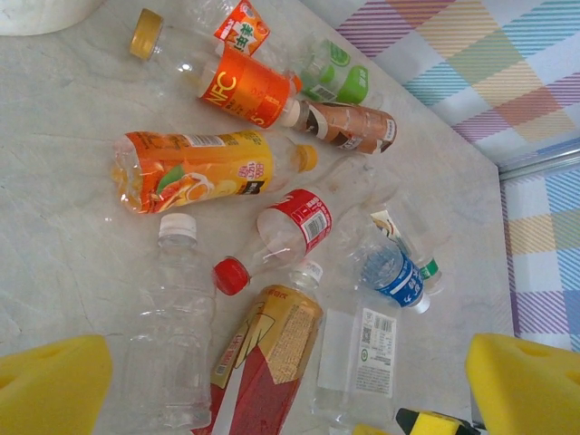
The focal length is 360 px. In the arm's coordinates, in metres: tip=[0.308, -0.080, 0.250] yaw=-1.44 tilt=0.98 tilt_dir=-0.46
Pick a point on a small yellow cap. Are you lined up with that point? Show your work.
Small yellow cap: pixel (149, 23)
Where the gripper would land if lowered vertically: (89, 341)
Offset right in the image ≈ -0.001 m
Offset up in the image ≈ 0.257 m
Image right, in the arm's axes = (cos(yaw), sin(yaw)) = (cos(-1.44), sin(-1.44)) = (0.130, -0.991)
Image up, in the arm's axes = (-sin(yaw), cos(yaw)) = (0.991, 0.130)
Move = offset right × image right + offset up × image up = -0.001 × (0.130, -0.991) + 0.257 × (0.991, 0.130) = (0.255, 0.034) m
Target = tip + move = (0.308, -0.080) + (0.255, 0.034) = (0.563, -0.046) m
Distance to move = √(0.255² + 0.034²) = 0.257 m
Lined up (within 0.02 m)? 0.257 ≥ 0.02, so no
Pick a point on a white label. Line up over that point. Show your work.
White label: pixel (375, 366)
Where the gripper would land if lowered vertically: (89, 341)
Offset right in the image ≈ 0.331 m
Offset up in the image ≈ -0.036 m
Image right, in the arm's axes = (cos(yaw), sin(yaw)) = (cos(-1.44), sin(-1.44)) = (0.130, -0.991)
Image up, in the arm's axes = (-sin(yaw), cos(yaw)) = (0.991, 0.130)
Move = offset right × image right + offset up × image up = 0.331 × (0.130, -0.991) + (-0.036) × (0.991, 0.130) = (0.007, -0.333) m
Target = tip + move = (0.308, -0.080) + (0.007, -0.333) = (0.315, -0.413) m
Distance to move = √(0.007² + (-0.333)²) = 0.333 m
Lined up to begin with (within 0.02 m)? 0.333 ≥ 0.02, so no
